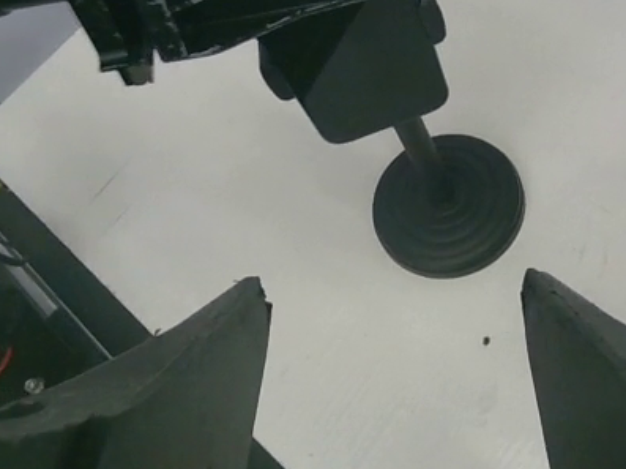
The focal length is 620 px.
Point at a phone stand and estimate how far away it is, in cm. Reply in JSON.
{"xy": [450, 207], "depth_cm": 43.8}
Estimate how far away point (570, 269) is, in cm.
41.1
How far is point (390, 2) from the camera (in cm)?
25.2
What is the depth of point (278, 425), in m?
0.412
